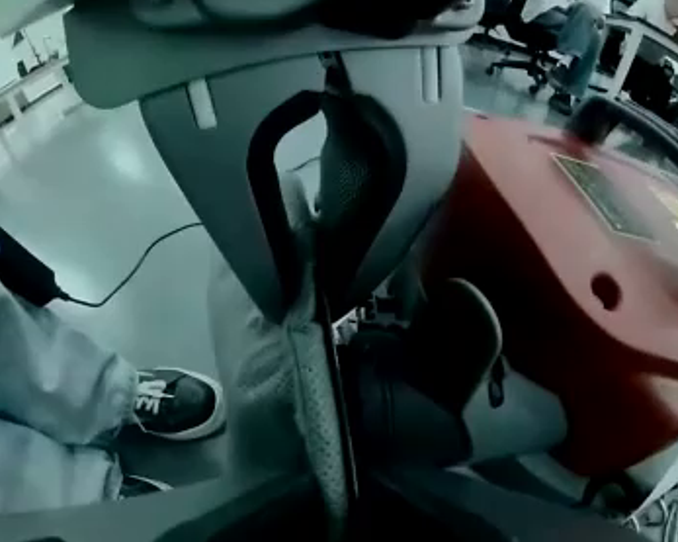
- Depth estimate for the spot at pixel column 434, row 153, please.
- 11.0 cm
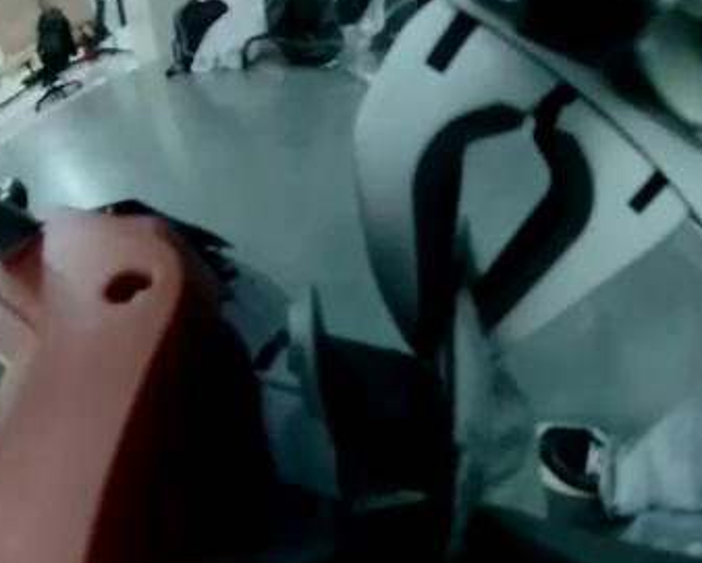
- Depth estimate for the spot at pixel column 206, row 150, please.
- 108.5 cm
